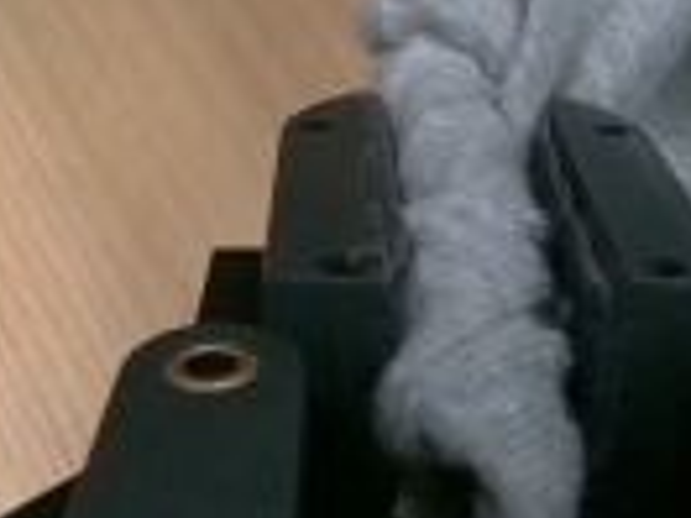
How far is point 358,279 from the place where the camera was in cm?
7.9

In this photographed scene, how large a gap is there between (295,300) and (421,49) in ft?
0.14

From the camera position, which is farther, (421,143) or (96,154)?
(96,154)

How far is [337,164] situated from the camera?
0.09 metres

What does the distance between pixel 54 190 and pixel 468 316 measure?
0.332ft

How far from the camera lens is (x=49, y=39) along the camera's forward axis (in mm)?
183

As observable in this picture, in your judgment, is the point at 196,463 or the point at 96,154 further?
the point at 96,154

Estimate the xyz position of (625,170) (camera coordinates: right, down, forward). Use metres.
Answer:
(0.022, -0.007, 0.089)

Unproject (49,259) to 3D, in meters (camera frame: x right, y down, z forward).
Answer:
(-0.043, 0.000, 0.166)

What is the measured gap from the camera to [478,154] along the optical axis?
3.84 inches

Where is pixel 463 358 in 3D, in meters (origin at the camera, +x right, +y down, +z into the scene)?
(0.009, 0.007, 0.083)

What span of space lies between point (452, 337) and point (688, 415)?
17mm

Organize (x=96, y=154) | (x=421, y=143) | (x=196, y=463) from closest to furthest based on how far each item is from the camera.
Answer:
(x=196, y=463)
(x=421, y=143)
(x=96, y=154)

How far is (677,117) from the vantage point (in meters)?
0.14

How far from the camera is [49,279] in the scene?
6.47 inches

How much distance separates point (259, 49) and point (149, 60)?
18 millimetres

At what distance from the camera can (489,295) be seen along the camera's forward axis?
0.285 feet

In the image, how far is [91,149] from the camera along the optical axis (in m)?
0.17

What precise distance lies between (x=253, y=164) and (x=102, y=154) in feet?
0.08

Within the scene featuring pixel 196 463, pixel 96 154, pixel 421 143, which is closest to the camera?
pixel 196 463

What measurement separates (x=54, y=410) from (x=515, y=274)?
0.09 meters

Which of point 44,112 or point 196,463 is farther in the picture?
point 44,112

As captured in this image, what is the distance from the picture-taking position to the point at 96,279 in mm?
165
